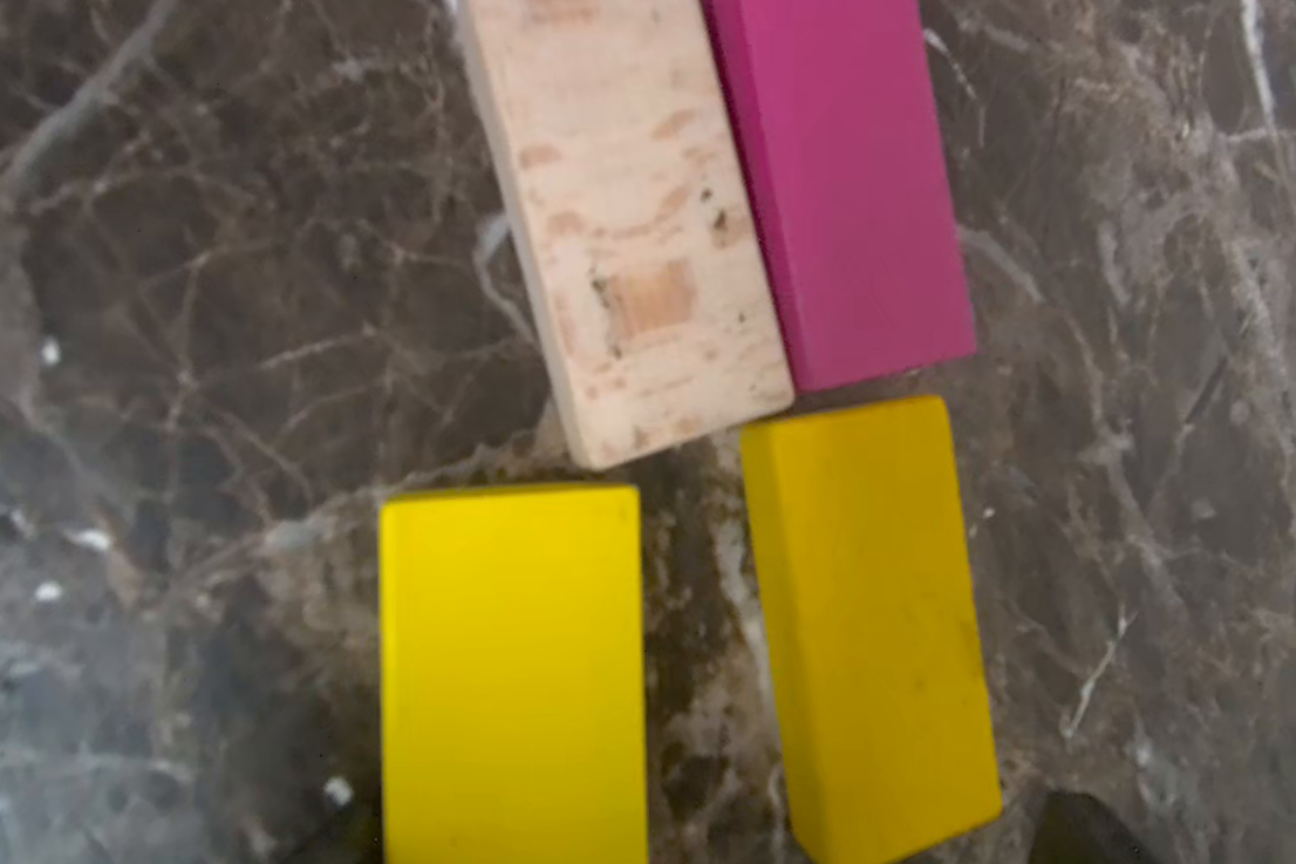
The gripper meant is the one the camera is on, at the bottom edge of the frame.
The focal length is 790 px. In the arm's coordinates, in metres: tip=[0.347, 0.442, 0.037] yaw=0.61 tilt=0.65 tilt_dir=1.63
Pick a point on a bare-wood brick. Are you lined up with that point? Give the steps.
Bare-wood brick: at (628, 206)
Going straight down, the gripper lands at: (668, 777)
Gap right in the image: about -0.011 m
Gap up in the image: about 0.073 m
Image right, in the arm's axes = (cos(yaw), sin(yaw)) = (cos(0.61), sin(0.61)) = (0.820, 0.573)
Image up, in the arm's axes = (-sin(yaw), cos(yaw)) = (-0.573, 0.820)
Move = gap right * image right + gap up * image up = -0.011 * (0.820, 0.573) + 0.073 * (-0.573, 0.820) = (-0.051, 0.054) m
Target = tip + move = (0.347, 0.442) + (-0.051, 0.054) = (0.296, 0.496) m
Distance to move = sqrt((-0.051)^2 + 0.054^2) = 0.074 m
Lined up (within 0.02 m)? 0.074 >= 0.02, so no
